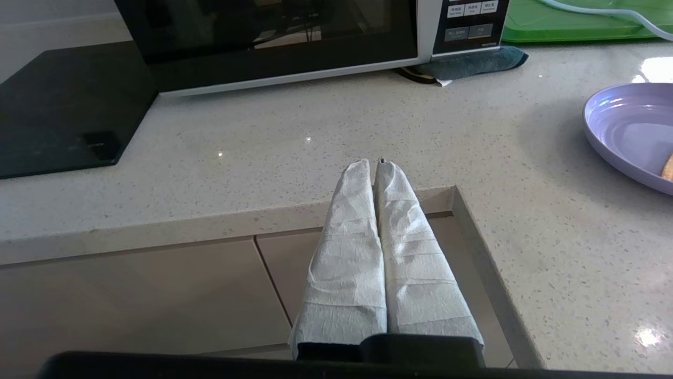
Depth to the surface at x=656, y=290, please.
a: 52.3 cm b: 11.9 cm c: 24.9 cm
c
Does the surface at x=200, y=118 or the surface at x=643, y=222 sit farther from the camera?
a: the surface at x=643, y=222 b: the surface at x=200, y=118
b
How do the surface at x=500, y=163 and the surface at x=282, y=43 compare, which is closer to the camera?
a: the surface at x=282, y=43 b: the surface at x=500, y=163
b
